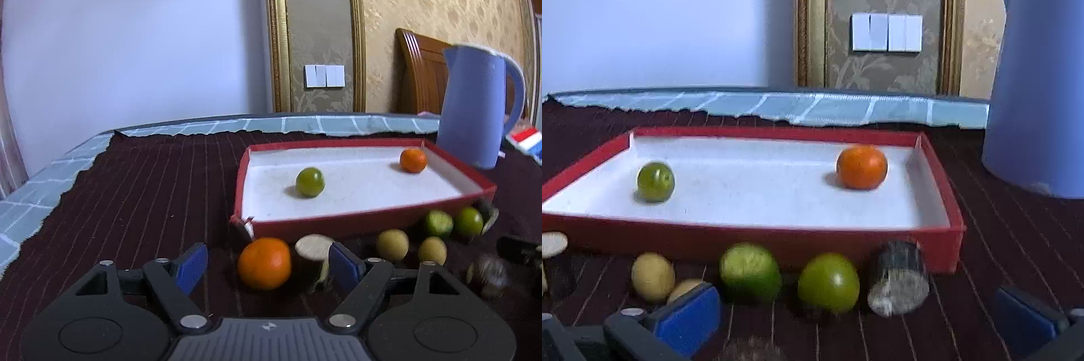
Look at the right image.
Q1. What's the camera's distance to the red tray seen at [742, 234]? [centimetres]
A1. It's about 23.8 centimetres away.

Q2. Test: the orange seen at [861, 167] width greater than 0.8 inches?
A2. Yes.

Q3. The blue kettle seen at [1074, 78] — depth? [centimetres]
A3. 33.1 centimetres, roughly.

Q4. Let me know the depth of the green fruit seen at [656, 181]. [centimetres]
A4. Maybe 31.9 centimetres.

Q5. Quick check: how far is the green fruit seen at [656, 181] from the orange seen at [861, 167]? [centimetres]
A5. The distance is about 17.4 centimetres.

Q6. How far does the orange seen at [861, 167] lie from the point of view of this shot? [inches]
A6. 13.7 inches.

